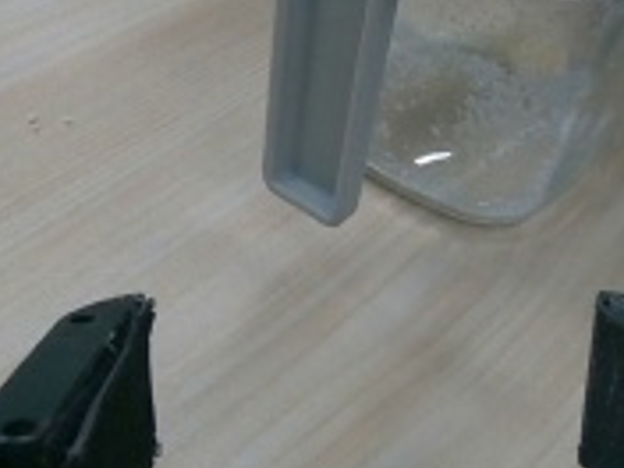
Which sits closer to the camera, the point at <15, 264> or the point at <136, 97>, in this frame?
point at <15, 264>
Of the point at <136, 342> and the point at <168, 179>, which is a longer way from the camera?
point at <168, 179>
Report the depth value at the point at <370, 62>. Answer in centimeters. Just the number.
13.8
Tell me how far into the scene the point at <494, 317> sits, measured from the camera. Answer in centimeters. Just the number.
17.8
